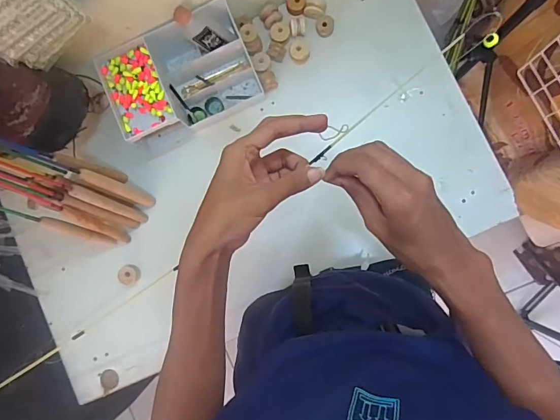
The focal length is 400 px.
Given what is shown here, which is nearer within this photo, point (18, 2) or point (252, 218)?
point (252, 218)

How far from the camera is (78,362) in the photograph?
68.7 centimetres

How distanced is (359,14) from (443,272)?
20.40 inches

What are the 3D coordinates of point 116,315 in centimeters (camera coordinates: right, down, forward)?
(-29.4, 19.0, 71.0)

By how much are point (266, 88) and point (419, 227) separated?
1.419 feet

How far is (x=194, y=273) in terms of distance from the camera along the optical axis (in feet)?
1.15

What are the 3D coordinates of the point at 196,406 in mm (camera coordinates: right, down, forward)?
(-79, 185, 377)

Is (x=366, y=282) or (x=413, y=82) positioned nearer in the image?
(x=366, y=282)

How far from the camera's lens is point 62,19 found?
1.442 ft

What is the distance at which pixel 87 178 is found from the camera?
1.784 feet

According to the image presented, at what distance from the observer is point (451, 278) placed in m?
0.35

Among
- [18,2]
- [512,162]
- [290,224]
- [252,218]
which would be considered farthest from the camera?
[512,162]

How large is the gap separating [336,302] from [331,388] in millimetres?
133

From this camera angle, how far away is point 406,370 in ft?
1.17

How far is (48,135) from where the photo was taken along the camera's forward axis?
56.2 centimetres

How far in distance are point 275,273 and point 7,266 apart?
0.48 meters

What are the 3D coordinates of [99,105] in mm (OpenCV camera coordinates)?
(-328, -189, 710)

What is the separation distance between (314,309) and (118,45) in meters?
0.50

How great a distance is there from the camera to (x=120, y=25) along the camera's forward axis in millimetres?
576

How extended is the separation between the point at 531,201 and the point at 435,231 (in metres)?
1.01

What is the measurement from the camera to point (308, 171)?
36.3 cm

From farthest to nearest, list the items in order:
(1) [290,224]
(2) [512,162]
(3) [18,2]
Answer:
(2) [512,162] > (1) [290,224] > (3) [18,2]

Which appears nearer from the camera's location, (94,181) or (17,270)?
(94,181)
